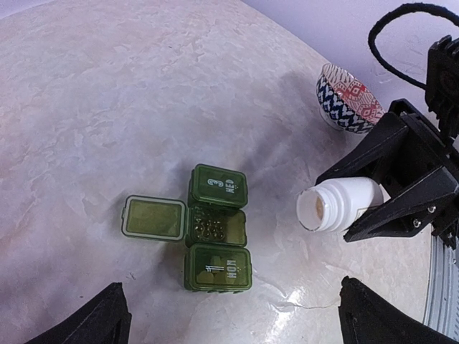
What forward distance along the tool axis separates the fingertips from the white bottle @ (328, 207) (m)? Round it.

Approx. 0.04 m.

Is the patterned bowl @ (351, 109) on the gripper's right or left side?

Looks like right.

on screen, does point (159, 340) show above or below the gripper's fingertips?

Point (159, 340) appears below the gripper's fingertips in the shot.

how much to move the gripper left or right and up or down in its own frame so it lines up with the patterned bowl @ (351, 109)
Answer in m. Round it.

The alignment correction needed for the patterned bowl @ (351, 109) in gripper coordinates is 0.14 m to the right and 0.04 m up.

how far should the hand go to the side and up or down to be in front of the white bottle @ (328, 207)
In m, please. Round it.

Move 0.05 m to the right and 0.01 m up to align with the white bottle @ (328, 207).

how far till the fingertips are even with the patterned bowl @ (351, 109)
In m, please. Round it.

It's 0.21 m.

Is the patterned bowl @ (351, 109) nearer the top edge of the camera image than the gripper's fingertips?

Yes.

